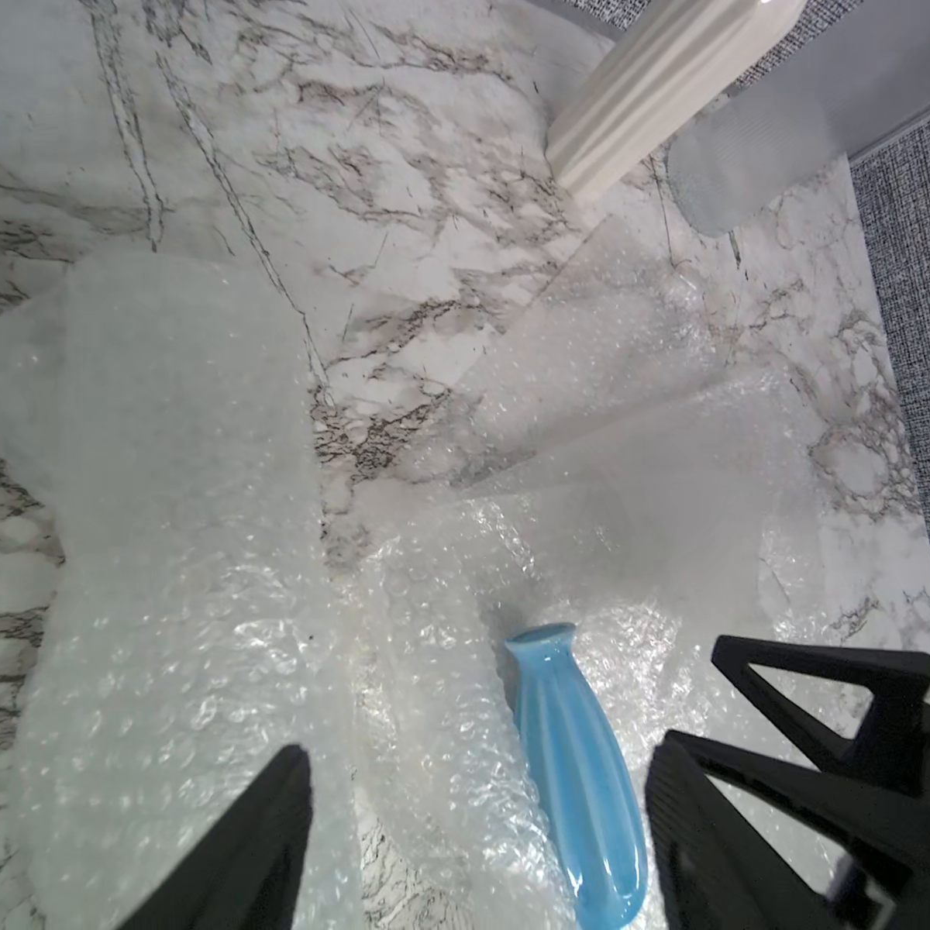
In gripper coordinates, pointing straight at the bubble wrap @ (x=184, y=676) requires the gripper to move down.
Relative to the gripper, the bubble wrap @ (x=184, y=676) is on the left.
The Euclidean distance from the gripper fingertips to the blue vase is 16.0 centimetres.
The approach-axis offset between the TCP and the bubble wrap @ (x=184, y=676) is 4.4 centimetres.
